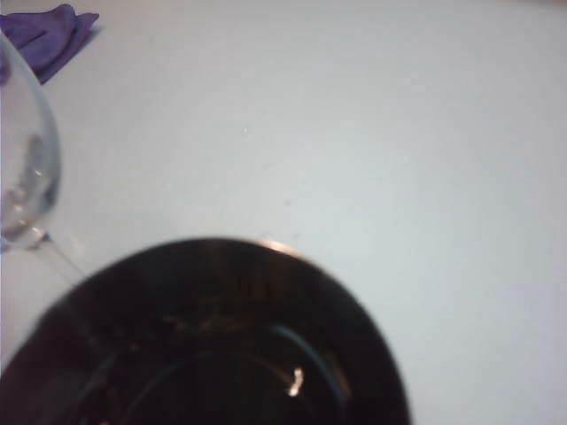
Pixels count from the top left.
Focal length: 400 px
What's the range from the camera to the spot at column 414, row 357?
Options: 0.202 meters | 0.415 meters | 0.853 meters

0.202 meters

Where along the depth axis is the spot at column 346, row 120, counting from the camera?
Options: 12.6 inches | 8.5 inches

12.6 inches

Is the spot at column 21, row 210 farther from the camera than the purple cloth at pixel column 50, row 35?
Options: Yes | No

No

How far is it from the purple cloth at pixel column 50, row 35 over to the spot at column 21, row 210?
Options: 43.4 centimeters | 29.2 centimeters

43.4 centimeters

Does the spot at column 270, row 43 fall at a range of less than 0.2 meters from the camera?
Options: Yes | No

No

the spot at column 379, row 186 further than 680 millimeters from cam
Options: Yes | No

No

